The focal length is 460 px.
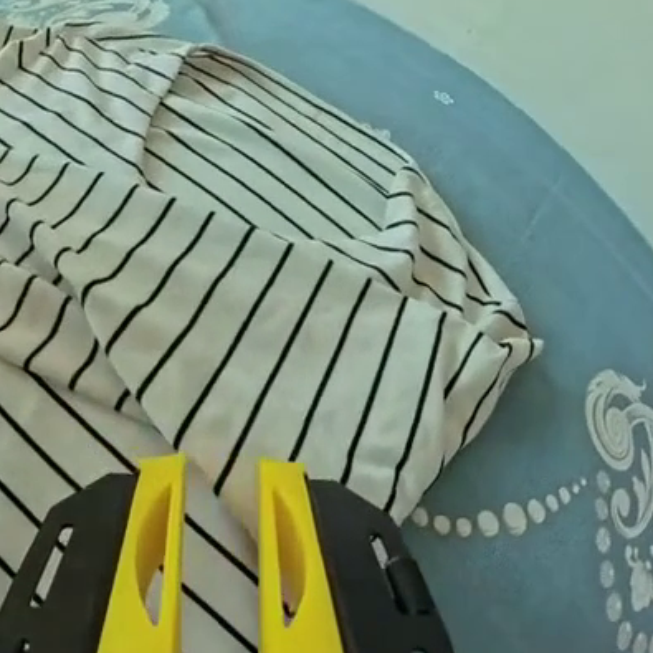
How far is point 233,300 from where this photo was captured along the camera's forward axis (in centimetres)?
26.3

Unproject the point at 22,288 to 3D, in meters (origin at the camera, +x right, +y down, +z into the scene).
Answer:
(-0.163, -0.031, 0.224)

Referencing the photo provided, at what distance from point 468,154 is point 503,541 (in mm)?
365

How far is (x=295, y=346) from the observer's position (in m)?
0.257

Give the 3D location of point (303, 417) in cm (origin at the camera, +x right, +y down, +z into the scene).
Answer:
(-1.1, 4.6, 23.5)

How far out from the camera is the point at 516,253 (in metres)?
0.405

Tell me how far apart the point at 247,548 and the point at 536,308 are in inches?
11.91

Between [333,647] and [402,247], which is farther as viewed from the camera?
[402,247]

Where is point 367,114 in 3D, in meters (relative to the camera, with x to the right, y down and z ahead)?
(0.046, -0.203, 0.442)

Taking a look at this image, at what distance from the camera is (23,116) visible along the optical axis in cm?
30.9

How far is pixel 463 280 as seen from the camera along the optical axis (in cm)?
33.3

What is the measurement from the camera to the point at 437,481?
0.854 ft

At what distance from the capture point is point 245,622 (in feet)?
0.572

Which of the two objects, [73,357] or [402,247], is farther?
[402,247]

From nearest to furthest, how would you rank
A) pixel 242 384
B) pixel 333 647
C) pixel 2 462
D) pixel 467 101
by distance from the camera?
1. pixel 333 647
2. pixel 2 462
3. pixel 242 384
4. pixel 467 101

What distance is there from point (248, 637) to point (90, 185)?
0.940 ft

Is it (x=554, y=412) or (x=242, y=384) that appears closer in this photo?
(x=242, y=384)

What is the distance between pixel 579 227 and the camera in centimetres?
48.5

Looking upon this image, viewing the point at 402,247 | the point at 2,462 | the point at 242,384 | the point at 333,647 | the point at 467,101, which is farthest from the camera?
the point at 467,101

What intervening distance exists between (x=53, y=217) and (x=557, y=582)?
39.4 centimetres

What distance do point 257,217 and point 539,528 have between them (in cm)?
27.3

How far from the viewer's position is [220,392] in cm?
22.8

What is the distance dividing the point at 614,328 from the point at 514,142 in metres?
0.236
